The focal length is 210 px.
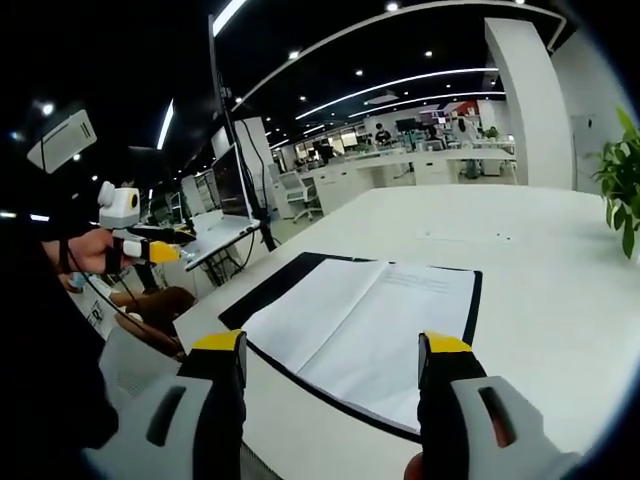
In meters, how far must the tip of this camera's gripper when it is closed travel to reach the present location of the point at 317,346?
0.191

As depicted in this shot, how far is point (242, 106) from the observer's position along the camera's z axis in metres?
3.580

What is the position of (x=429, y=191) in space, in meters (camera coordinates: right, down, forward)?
(0.470, -0.249, 0.883)

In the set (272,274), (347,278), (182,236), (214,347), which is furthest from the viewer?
(272,274)

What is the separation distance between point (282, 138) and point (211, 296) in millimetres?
5611

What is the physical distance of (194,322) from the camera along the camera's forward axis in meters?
0.434

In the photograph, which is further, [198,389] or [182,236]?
[182,236]

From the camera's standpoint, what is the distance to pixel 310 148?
17.347ft

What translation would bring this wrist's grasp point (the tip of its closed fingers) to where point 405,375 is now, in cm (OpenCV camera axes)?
(8.8, 9.3, 7.9)

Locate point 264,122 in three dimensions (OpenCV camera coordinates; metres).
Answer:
(-1.695, -3.265, 4.774)

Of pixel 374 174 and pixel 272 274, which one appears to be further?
pixel 374 174

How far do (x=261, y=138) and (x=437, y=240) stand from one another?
4.949m

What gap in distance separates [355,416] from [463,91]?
7.493m

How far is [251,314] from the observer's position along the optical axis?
42.1cm

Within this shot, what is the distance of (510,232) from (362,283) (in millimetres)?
421

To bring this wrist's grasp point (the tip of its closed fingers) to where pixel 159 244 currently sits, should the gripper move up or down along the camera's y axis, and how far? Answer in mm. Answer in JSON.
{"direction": "up", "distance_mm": 63}

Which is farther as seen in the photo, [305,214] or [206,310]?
[305,214]

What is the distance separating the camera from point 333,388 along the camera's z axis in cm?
21.8

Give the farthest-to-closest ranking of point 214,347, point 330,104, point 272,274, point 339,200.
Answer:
point 330,104
point 339,200
point 272,274
point 214,347

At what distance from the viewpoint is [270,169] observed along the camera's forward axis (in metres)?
3.681

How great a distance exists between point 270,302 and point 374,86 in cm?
555.5

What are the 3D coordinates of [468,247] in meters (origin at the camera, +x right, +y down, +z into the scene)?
(0.323, 0.005, 0.412)

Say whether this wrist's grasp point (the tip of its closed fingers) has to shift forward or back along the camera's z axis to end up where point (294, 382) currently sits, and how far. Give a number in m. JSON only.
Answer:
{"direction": "forward", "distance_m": 0.123}

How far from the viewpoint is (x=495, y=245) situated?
1.246 ft

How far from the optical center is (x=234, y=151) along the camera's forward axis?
0.515 metres

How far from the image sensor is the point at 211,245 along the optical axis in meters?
0.556

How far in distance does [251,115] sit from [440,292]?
208.02 inches
